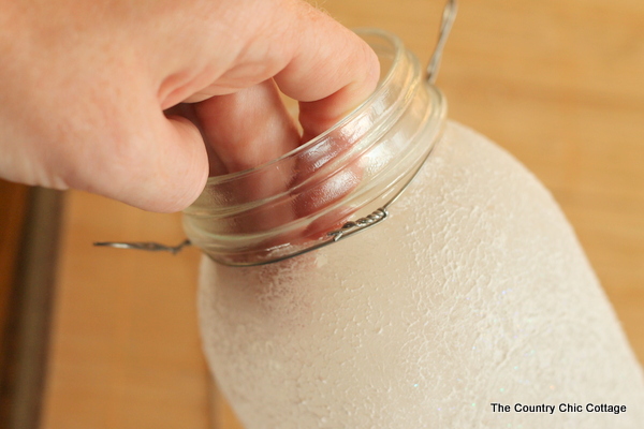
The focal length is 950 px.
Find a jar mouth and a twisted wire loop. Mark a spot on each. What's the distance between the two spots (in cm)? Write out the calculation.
Jar mouth: at (325, 173), depth ≈ 25.1 cm
Twisted wire loop: at (146, 246), depth ≈ 30.0 cm
Gap across the image ≈ 6.0 cm
Depth gap = 30.0 − 25.1 = 4.9 cm
Straight-line distance = √(gap across the image² + depth gap²) = √(6.0² + 4.9²) = 7.7 cm
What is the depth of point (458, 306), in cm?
26.1
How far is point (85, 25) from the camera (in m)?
0.20
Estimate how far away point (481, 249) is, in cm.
26.9
